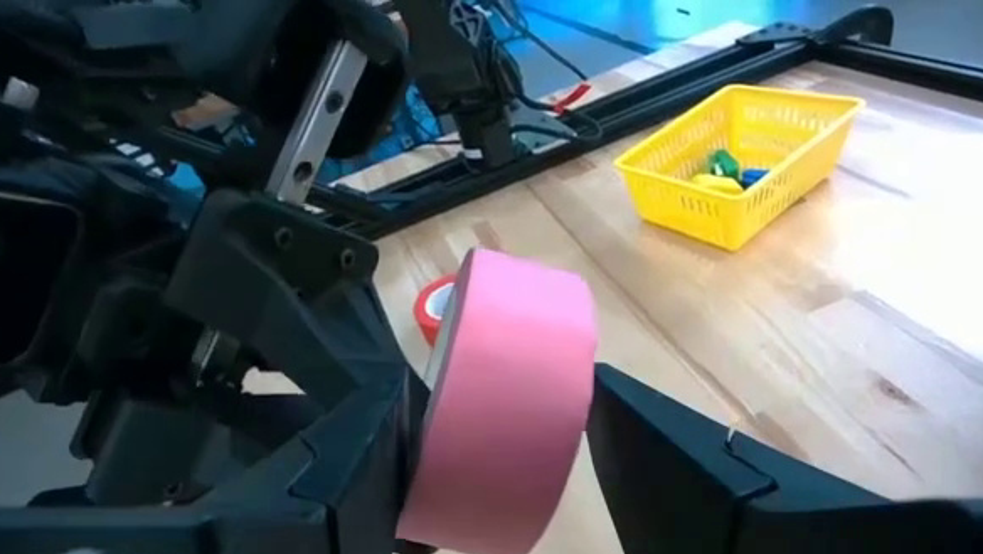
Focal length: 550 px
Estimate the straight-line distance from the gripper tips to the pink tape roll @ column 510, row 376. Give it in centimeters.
My estimate: 1.9 centimeters.
